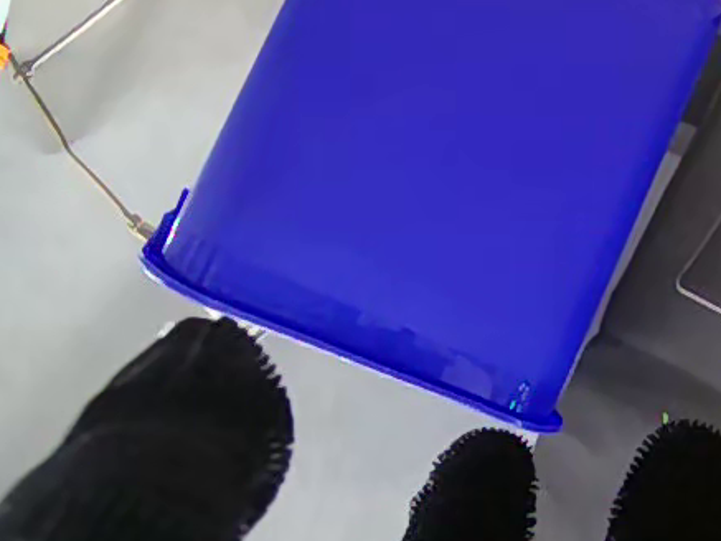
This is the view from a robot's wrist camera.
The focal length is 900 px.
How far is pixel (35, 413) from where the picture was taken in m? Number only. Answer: 1.053
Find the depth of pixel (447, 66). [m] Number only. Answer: 0.433
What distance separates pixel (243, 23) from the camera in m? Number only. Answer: 0.907
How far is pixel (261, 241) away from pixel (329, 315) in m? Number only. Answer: 0.046
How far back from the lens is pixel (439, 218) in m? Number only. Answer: 0.443
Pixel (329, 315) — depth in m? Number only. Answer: 0.445
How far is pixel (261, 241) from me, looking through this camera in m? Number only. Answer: 0.439
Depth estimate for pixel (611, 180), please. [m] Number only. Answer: 0.449
